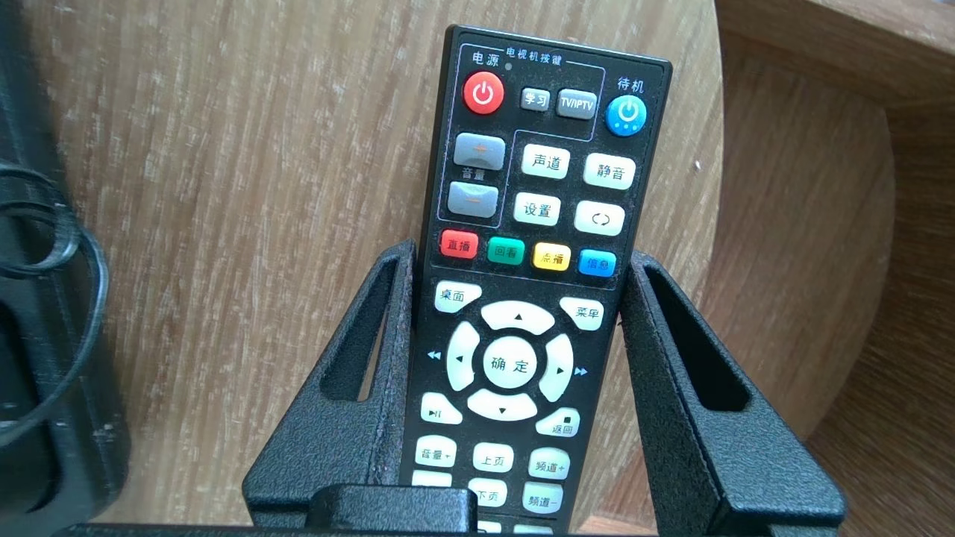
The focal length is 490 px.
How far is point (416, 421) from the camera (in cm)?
12.2
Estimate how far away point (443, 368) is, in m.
0.120
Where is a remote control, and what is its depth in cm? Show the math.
Pixel: (548, 112)
Edge pixels: (415, 268), (618, 303)
Size in pixels = √((618 - 415)² + (303 - 268)²) = 206 px
Physical size ≈ 4.9 cm
Distance = focal length · physical size / size in pixels = 490 · 4.9 / 206 = 11.7 cm
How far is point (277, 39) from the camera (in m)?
0.126
